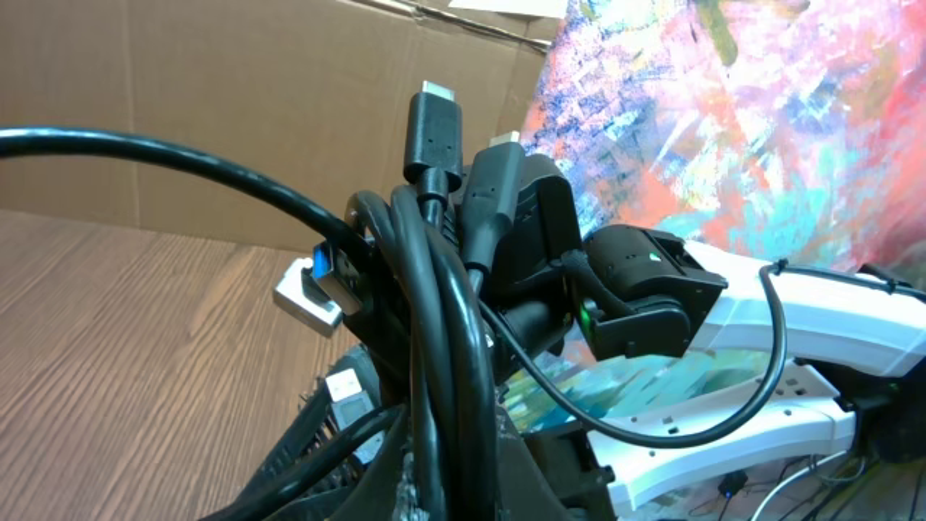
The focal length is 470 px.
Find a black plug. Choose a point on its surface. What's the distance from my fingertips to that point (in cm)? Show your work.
Where the fingertips would meet: pixel (459, 427), depth ≈ 9.5 cm
Black plug: pixel (489, 197), depth ≈ 22.9 cm
Forward = object depth - fingertip depth = 22.9 - 9.5 = 13.4 cm
Right of the fingertips ≈ 1.3 cm
Down from the fingertips ≈ -6.5 cm
Straight-line distance = √(forward² + right² + down²) = √(13.4² + 1.3² + (-6.5)²) = 14.9 cm
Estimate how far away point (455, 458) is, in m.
0.077
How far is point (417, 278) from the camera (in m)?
0.083
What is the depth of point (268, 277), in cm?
76.2
